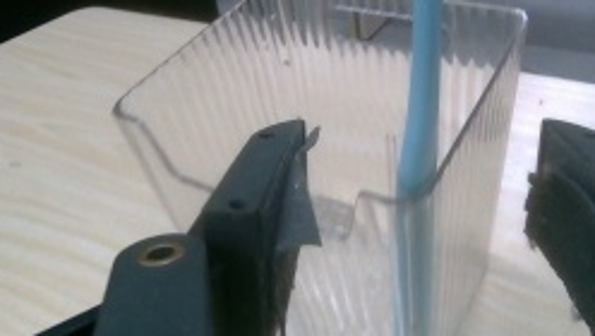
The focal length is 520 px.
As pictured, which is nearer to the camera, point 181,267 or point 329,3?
point 181,267

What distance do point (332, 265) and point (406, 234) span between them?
3.1 cm

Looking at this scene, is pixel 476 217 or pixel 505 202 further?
pixel 505 202

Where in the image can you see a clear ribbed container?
(226, 94)

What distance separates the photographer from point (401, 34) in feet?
0.65

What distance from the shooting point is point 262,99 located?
0.23 m

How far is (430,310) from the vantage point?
154mm

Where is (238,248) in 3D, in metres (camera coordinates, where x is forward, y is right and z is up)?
(0.070, -0.007, -0.010)

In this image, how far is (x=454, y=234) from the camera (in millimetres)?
152

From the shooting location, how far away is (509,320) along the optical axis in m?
0.20

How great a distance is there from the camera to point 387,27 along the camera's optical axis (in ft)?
0.65

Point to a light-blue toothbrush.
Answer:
(423, 78)

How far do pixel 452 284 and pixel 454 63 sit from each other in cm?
7.8

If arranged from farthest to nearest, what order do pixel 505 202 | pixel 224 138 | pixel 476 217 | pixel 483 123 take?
pixel 505 202
pixel 224 138
pixel 476 217
pixel 483 123

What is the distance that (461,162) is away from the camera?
0.443 feet

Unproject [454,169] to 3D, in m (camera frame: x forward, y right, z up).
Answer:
(0.131, 0.041, 0.000)

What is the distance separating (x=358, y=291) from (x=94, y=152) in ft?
0.81

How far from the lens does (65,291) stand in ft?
0.86

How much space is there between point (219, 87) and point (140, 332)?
0.16 meters
